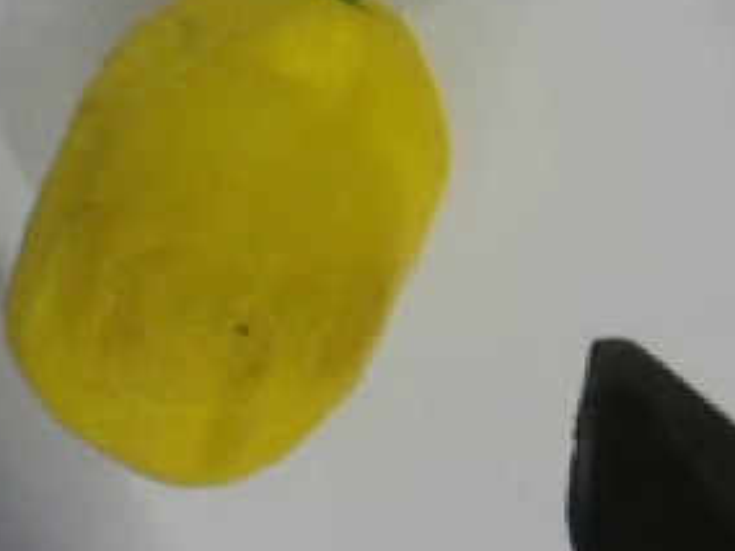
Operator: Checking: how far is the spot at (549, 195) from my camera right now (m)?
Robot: Roughly 0.181 metres from the viewpoint.
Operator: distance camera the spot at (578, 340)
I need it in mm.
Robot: Somewhere near 188 millimetres.
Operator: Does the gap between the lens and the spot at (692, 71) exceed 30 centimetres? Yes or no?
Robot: No.
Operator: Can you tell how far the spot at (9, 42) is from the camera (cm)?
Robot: Around 17.9 centimetres.
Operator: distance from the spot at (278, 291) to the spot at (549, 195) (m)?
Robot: roughly 0.054 metres
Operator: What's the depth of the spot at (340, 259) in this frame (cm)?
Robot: 14.6 centimetres from the camera.
